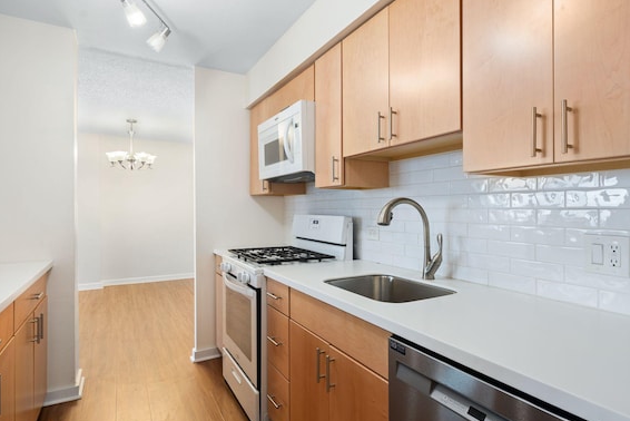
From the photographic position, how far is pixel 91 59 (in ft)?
9.58

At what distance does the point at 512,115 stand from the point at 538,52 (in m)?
0.18

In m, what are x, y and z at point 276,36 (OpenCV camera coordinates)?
(-0.26, -1.20, 2.52)

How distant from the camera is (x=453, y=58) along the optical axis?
1.28 meters

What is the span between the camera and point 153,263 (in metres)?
6.26

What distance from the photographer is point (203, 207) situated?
3033 millimetres

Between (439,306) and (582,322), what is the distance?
39 centimetres

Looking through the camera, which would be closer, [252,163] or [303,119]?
[303,119]

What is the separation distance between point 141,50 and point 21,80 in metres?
0.77

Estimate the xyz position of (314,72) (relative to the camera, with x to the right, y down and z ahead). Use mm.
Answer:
(-1, -834, 2208)

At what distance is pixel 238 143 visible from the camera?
3188 mm

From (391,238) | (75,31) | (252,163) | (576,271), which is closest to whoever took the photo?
(576,271)

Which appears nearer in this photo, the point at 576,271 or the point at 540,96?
the point at 540,96

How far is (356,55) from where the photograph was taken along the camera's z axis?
181cm

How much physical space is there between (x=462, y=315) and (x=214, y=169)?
2.48m

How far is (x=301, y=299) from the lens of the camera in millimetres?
1632

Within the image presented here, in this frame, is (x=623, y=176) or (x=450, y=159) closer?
(x=623, y=176)

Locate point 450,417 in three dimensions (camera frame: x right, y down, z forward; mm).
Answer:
(331, 505, 875)

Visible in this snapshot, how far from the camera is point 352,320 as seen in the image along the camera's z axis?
126cm

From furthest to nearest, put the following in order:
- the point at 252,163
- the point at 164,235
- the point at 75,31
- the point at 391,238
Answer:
the point at 164,235, the point at 252,163, the point at 75,31, the point at 391,238

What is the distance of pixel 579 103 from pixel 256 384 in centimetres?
191

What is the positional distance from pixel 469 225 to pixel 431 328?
29.2 inches

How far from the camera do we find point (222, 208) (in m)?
3.10
